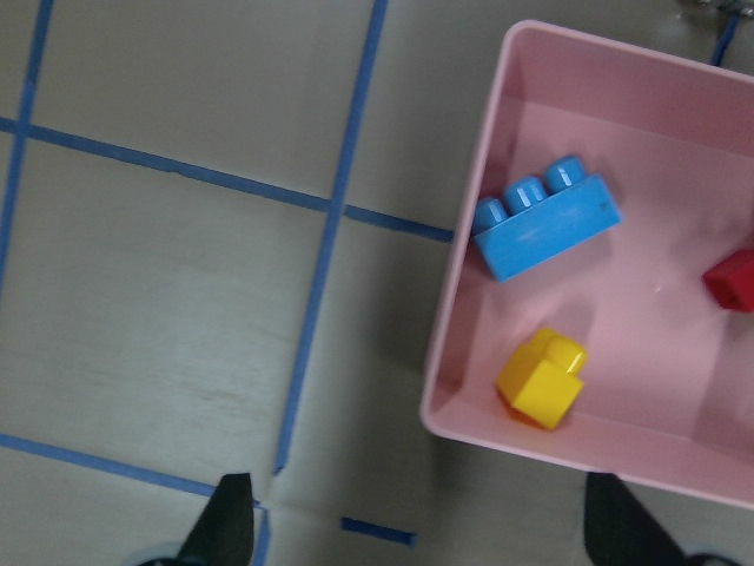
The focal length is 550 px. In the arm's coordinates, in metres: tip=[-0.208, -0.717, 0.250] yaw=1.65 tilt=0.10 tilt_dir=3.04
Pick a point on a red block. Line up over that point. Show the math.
Red block: at (728, 280)
Going straight down, the gripper lands at: (393, 353)
Gap right in the picture ≈ 0.239 m
Gap up in the picture ≈ 0.051 m
Picture right, in the arm's axes = (cos(yaw), sin(yaw)) = (cos(1.65), sin(1.65)) = (-0.079, 0.997)
Picture up, in the arm's axes = (-sin(yaw), cos(yaw)) = (-0.997, -0.079)
Move = gap right · picture right + gap up · picture up = 0.239 · (-0.079, 0.997) + 0.051 · (-0.997, -0.079) = (-0.070, 0.234) m
Target = tip + move = (-0.208, -0.717) + (-0.070, 0.234) = (-0.278, -0.483) m
Distance to move = √((-0.070)² + 0.234²) = 0.244 m
Lined up before the move (within 0.02 m)? 0.244 ≥ 0.02, so no
